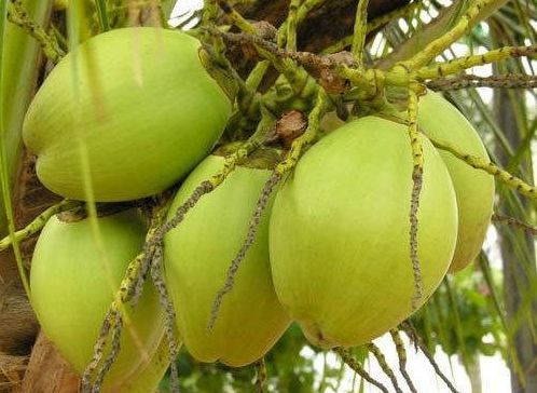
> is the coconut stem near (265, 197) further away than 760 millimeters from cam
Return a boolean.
true
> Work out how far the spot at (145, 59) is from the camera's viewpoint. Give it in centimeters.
157 centimeters
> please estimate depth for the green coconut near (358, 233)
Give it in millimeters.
1441 millimeters
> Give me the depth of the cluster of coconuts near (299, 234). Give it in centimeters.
146 centimeters
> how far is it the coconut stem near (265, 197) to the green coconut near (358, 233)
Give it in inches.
4 inches
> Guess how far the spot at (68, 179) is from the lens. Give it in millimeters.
1584 millimeters
